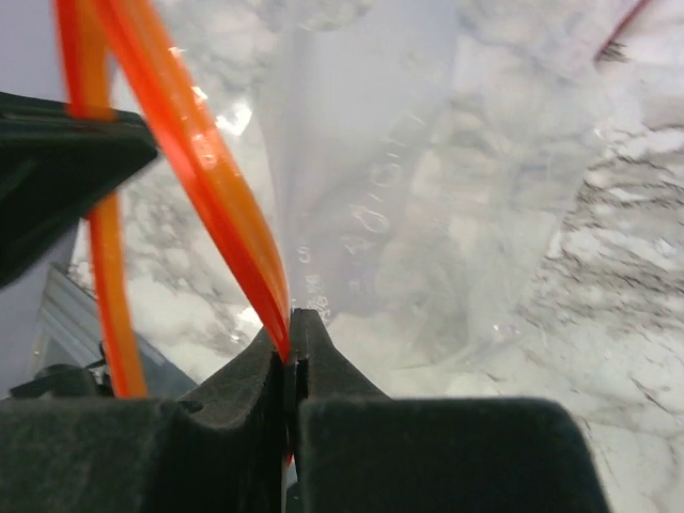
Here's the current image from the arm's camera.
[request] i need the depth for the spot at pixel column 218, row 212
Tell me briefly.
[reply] I'd estimate 8.6 centimeters.
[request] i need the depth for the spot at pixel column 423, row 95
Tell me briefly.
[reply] I'd estimate 35.6 centimeters.
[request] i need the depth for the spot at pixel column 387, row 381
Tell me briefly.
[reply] I'd estimate 36.5 centimeters.
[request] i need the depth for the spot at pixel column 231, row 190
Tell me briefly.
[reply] I'd estimate 8.7 centimeters.
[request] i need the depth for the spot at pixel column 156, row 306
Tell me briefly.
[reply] I'd estimate 51.6 centimeters.
